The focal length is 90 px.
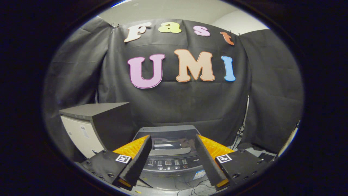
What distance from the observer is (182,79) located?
2.061ft

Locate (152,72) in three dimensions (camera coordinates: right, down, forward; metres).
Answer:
(-0.174, -0.252, 0.620)

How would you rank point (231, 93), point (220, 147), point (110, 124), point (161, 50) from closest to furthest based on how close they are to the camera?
point (220, 147) < point (110, 124) < point (161, 50) < point (231, 93)

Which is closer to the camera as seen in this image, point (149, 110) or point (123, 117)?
point (123, 117)

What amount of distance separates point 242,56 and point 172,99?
94.8 centimetres

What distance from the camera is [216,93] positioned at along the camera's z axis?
0.690m

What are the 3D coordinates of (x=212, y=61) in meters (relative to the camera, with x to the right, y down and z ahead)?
(0.313, -0.383, 0.634)

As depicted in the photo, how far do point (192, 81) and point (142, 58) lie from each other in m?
0.441

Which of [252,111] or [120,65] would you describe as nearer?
[120,65]

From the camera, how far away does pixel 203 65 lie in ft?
2.041

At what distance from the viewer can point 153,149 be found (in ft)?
1.152

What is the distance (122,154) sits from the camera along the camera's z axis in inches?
2.77

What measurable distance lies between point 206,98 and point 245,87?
519 millimetres

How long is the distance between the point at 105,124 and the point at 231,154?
34.3 cm

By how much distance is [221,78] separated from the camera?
67.3cm

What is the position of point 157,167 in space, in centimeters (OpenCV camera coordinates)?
(-6.8, 27.8, 23.8)

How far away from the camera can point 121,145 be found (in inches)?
11.43

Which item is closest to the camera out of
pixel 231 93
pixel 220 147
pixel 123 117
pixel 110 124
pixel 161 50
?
pixel 220 147

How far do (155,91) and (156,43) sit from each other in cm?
46.2

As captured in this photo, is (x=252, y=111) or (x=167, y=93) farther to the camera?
(x=252, y=111)

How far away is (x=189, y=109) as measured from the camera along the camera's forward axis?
2.262 ft

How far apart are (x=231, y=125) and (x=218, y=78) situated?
1.813 feet

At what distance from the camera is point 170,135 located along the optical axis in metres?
0.471
